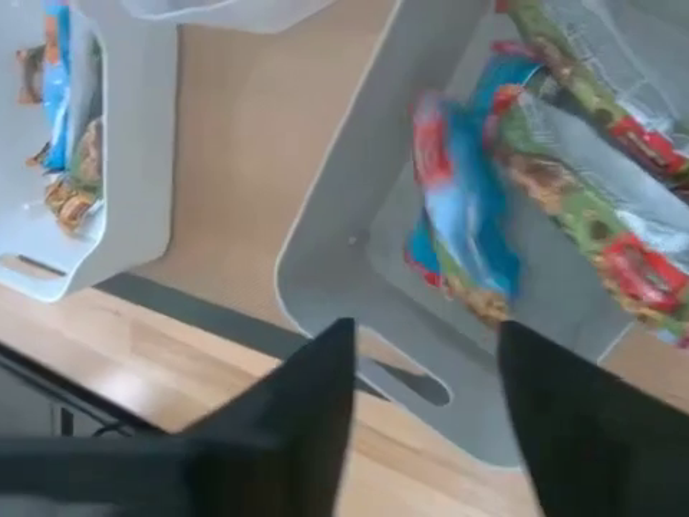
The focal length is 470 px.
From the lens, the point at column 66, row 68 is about 31.1 centimeters away.
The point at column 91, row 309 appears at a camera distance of 43.8 centimeters.
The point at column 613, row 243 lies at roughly 15.7 centimeters from the camera.
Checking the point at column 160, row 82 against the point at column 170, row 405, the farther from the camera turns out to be the point at column 170, row 405.
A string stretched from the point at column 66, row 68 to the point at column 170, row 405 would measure 27.0 centimeters.
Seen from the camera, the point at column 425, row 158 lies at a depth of 19.9 centimeters.
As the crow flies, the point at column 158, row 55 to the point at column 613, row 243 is 28.3 centimeters.
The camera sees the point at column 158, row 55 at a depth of 30.2 centimeters.
